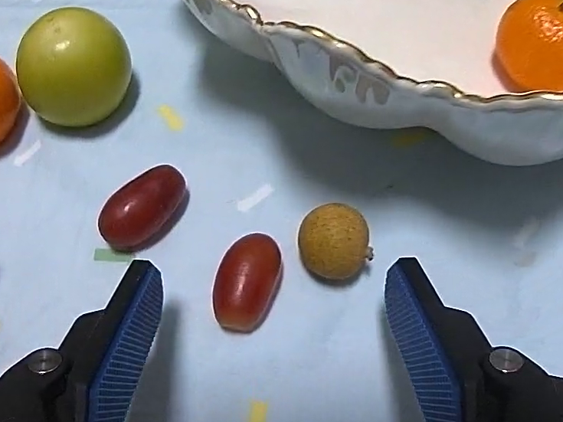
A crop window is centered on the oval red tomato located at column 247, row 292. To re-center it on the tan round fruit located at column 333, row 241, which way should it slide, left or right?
right
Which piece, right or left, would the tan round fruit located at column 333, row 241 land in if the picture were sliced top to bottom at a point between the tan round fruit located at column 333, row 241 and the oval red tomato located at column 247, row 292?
right
